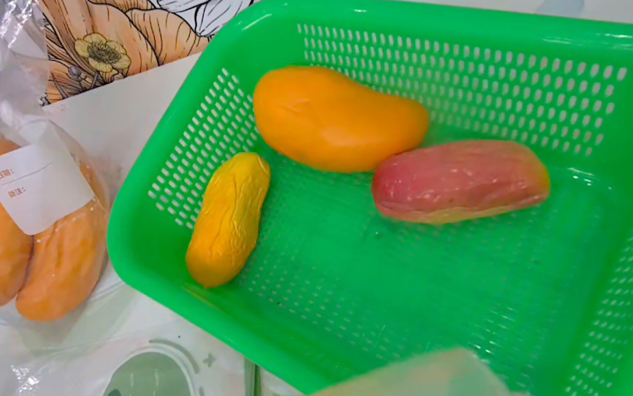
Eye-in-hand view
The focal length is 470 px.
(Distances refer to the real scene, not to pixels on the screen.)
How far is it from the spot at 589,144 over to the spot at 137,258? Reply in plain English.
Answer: Just about 0.34 m.
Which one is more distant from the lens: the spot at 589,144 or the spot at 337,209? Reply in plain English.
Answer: The spot at 337,209 is farther.
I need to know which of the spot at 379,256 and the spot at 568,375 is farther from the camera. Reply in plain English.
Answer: the spot at 379,256
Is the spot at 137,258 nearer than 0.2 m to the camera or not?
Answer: No.
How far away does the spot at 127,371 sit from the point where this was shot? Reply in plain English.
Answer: Looks like 0.41 m.
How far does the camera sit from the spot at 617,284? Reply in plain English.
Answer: Depth: 0.30 m.
